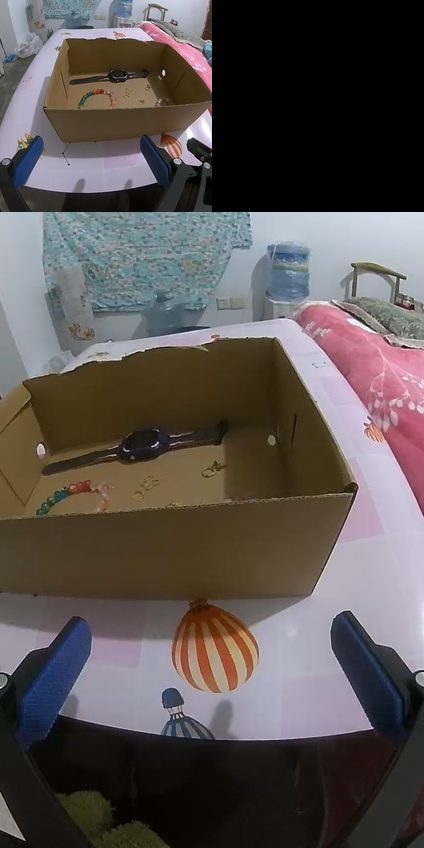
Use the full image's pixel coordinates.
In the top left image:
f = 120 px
> For the plastic bag seen at (29, 46) and the dark smartwatch seen at (116, 76), which is farther from the camera?
plastic bag
> For the gold earring seen at (148, 86) and the open cardboard box seen at (123, 122), which is farther from the camera?
gold earring
> For the pale pink table seen at (83, 161) and the spot at (46, 26), which is farther from the camera?
spot at (46, 26)
